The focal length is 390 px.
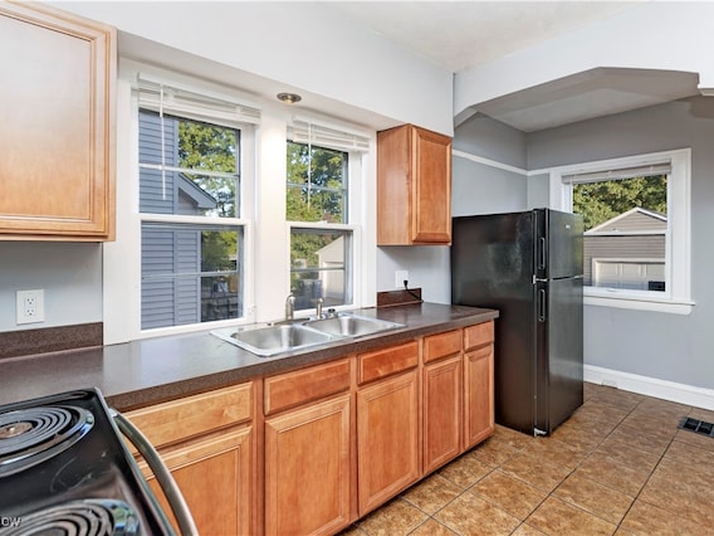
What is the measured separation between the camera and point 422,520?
74.8 inches

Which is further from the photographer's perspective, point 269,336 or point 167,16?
point 269,336

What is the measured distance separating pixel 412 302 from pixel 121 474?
2.49 metres

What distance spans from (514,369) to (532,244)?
3.00 ft

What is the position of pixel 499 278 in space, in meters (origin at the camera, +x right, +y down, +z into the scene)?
(1.07, 0.08, 2.91)

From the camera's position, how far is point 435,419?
2.22 metres

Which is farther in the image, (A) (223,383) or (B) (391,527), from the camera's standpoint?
(B) (391,527)

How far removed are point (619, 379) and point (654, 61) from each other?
2.79 metres

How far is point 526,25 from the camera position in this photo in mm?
2360

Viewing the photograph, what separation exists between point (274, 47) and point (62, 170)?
114cm

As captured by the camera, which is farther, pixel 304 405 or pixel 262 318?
pixel 262 318

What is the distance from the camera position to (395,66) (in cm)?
253

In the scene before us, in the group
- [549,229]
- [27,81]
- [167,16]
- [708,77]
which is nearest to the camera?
[27,81]

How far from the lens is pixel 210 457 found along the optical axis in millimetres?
1340

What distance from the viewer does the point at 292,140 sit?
2.36 m

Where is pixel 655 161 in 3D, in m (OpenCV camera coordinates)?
(2.68, -0.95, 3.51)

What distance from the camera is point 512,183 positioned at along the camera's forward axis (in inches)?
162

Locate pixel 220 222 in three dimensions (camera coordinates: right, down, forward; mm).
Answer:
(-739, -249, 2094)

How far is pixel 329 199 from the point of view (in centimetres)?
265

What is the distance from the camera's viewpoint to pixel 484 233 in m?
2.99

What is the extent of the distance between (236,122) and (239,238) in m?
0.64

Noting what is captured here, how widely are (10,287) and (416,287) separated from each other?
2410mm

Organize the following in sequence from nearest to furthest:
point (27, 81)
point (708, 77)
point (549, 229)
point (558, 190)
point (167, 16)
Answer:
point (27, 81), point (167, 16), point (708, 77), point (549, 229), point (558, 190)
